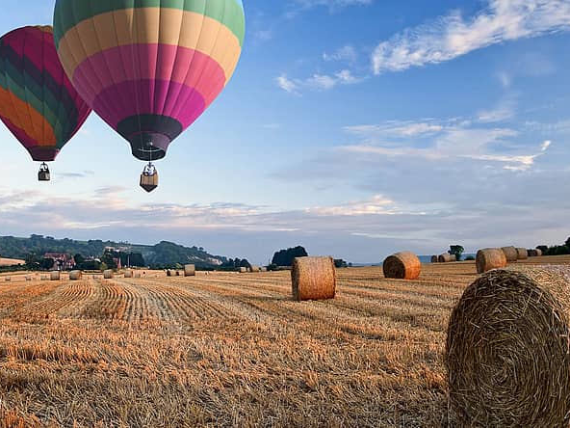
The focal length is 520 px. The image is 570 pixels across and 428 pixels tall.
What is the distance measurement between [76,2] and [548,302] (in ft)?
63.0

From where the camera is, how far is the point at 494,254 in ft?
73.3

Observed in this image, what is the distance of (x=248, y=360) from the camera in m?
5.87

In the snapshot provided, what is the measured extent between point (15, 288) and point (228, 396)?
20.3 metres

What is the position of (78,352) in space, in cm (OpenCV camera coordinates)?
(-251, 168, 621)

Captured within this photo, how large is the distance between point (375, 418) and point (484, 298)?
4.33ft

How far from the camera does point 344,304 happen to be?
39.0ft

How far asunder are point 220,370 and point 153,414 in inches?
55.7

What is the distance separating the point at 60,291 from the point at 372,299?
1226cm

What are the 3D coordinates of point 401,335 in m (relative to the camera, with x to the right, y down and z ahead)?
(1.60, 1.68, 7.17)

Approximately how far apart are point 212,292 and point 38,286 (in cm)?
1009

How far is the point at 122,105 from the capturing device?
65.1 ft

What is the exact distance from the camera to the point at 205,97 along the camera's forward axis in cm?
2130

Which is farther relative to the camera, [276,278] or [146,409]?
[276,278]

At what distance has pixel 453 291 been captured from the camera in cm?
1380

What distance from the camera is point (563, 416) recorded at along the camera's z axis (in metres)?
3.42

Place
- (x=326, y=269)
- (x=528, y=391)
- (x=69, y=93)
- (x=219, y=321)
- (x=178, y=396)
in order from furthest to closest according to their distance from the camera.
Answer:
(x=69, y=93), (x=326, y=269), (x=219, y=321), (x=178, y=396), (x=528, y=391)

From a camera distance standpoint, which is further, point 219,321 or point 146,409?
point 219,321

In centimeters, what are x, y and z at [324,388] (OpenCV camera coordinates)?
(35, 156, 465)

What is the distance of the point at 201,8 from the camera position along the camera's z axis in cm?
1845

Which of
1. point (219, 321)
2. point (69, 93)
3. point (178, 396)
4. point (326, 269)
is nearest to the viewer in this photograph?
point (178, 396)

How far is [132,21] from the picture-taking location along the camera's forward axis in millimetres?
17816

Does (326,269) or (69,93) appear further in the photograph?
(69,93)
